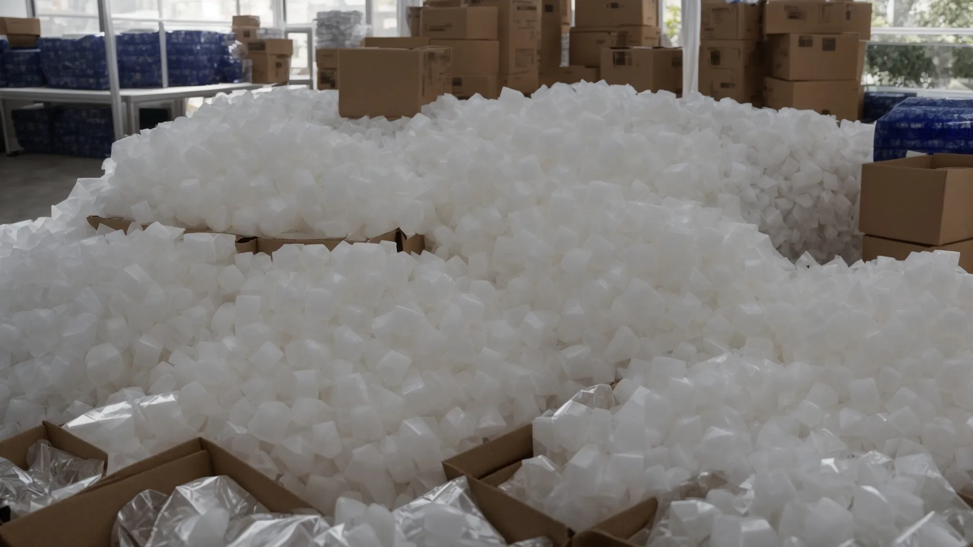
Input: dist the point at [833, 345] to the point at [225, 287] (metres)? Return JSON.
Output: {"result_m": 1.4}
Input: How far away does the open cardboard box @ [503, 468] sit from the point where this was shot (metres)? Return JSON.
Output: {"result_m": 2.4}
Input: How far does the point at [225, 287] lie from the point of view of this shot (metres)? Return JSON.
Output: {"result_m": 2.7}
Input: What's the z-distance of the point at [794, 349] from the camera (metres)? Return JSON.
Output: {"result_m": 2.6}
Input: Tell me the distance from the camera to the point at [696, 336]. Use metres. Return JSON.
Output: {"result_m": 2.6}
